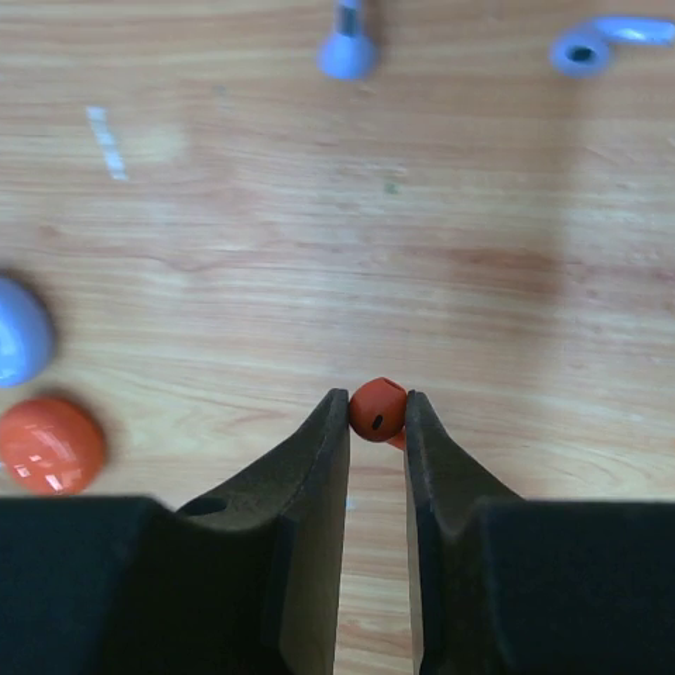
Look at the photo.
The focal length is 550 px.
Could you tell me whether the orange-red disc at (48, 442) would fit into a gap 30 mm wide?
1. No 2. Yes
1
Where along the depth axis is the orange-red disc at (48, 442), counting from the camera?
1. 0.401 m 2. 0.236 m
2
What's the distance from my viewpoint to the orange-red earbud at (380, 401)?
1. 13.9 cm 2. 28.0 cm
1
